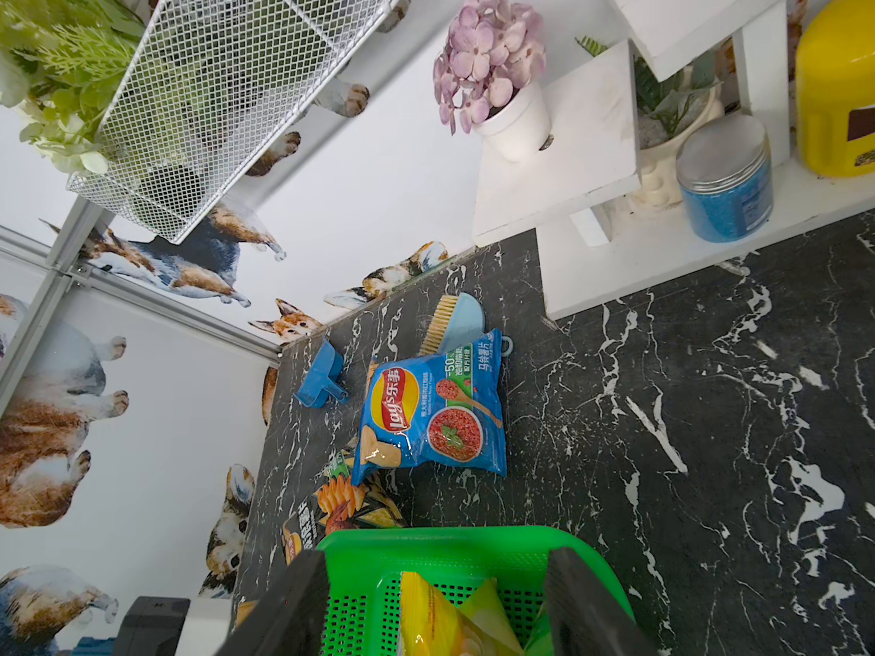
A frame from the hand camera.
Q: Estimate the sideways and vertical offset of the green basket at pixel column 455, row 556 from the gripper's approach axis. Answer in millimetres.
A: 16 mm to the right / 263 mm down
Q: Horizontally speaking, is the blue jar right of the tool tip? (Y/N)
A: Y
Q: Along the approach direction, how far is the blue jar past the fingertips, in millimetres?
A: Approximately 291 mm
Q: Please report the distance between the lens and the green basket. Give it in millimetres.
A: Approximately 390 mm
